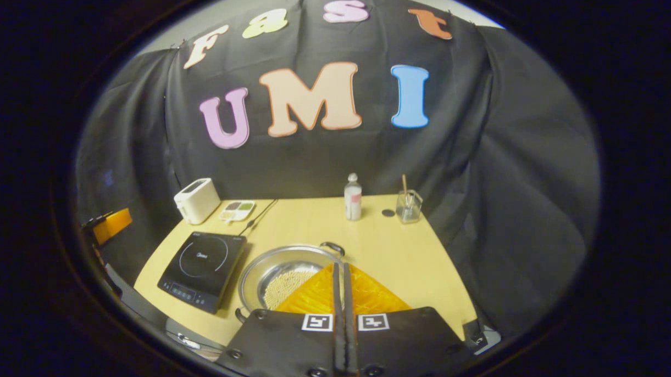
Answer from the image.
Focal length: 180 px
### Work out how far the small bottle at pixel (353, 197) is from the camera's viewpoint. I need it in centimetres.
60.3

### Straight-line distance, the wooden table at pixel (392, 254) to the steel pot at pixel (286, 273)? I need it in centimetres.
31.0

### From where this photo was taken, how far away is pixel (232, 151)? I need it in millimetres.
690

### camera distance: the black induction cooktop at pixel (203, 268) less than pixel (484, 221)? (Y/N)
Y

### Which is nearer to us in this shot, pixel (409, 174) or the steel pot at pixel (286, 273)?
steel pot at pixel (286, 273)

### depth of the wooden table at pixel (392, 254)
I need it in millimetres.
470

